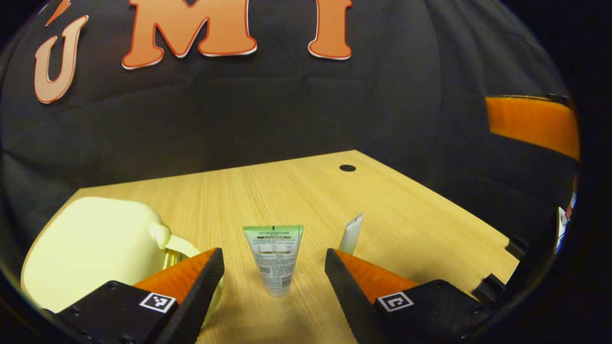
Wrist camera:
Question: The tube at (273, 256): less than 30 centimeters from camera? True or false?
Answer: True

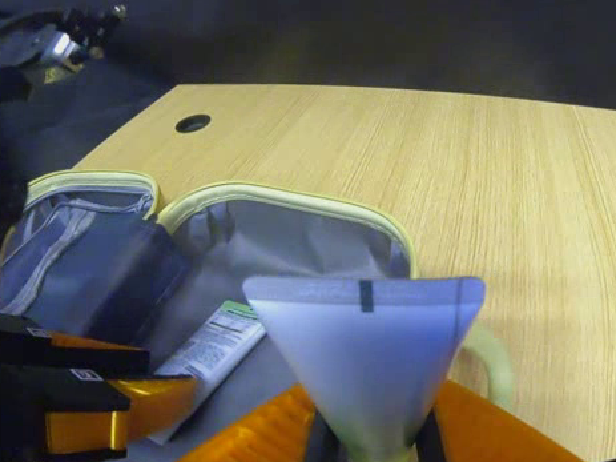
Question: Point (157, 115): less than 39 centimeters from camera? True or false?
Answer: False

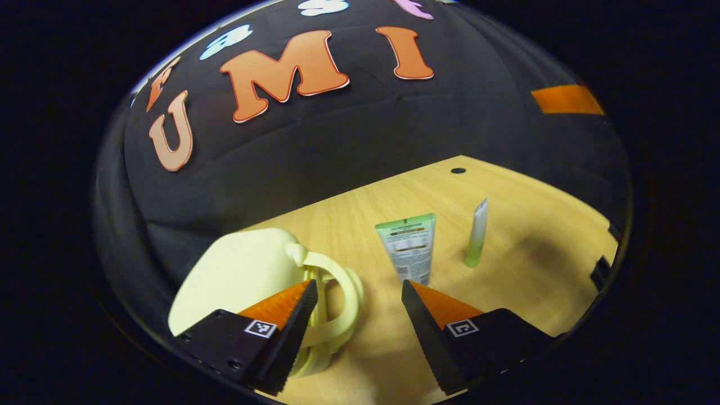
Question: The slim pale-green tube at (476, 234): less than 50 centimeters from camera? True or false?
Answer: True

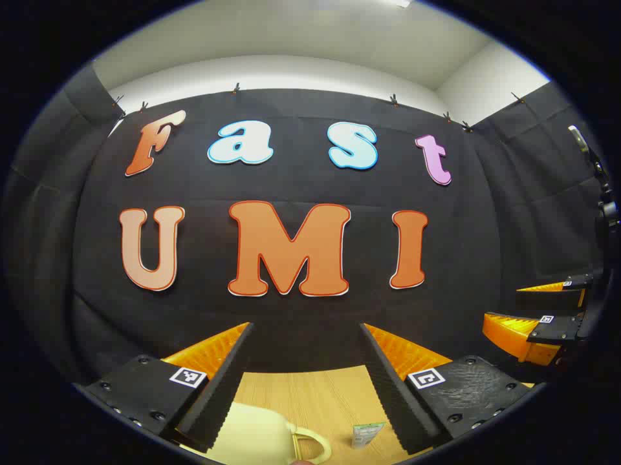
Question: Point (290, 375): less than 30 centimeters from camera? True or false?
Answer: False

